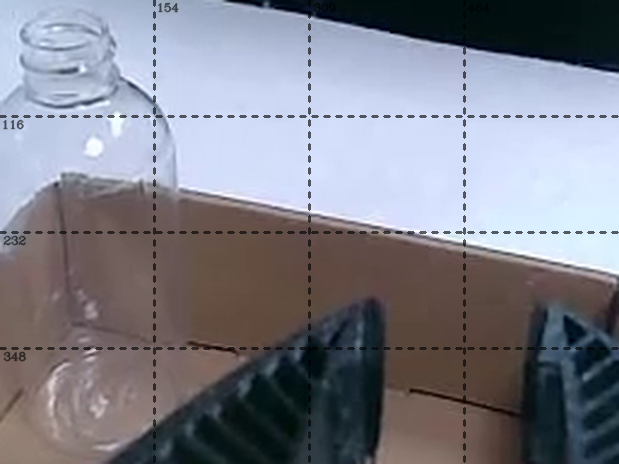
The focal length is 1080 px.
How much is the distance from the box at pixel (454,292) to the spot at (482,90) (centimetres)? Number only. 22.5
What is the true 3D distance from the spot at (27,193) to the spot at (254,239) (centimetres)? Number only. 7.2
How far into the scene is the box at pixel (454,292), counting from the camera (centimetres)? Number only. 31.9
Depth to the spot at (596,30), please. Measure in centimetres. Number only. 69.4
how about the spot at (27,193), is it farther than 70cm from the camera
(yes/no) no
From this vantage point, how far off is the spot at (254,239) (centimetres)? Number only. 32.8
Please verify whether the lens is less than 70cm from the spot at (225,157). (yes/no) yes
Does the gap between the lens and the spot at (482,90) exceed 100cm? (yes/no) no
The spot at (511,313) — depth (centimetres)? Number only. 32.0
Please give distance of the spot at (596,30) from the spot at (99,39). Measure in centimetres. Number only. 50.1
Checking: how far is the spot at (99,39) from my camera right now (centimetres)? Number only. 26.1
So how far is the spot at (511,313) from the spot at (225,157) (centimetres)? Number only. 17.7
